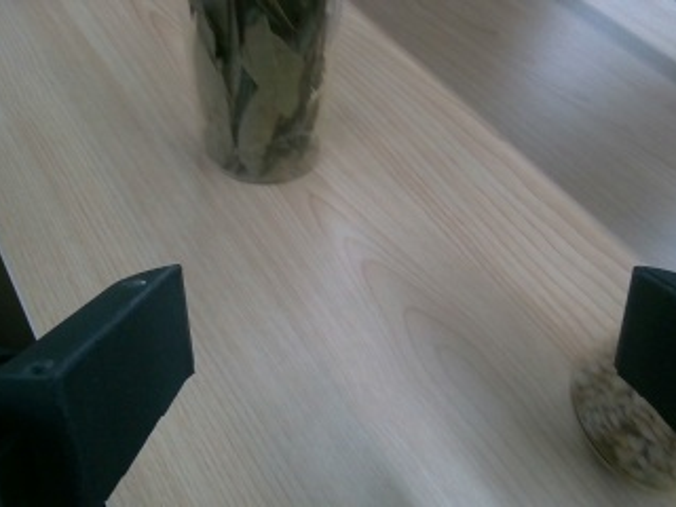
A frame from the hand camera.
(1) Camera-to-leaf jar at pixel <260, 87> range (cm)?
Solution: About 20.7 cm.
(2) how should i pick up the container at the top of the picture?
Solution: grip it gently around its sides and keep it upright so it doesn't get crushed or tip over.
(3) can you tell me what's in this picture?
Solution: a robot gripper's dark fingers are over a light wooden surface with a clear container of dried leaves at the top and another holding small pale grains or seeds at the lower right.
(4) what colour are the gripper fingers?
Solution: black
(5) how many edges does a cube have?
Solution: twelve
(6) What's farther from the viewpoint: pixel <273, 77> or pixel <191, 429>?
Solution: Pixel <273, 77>.
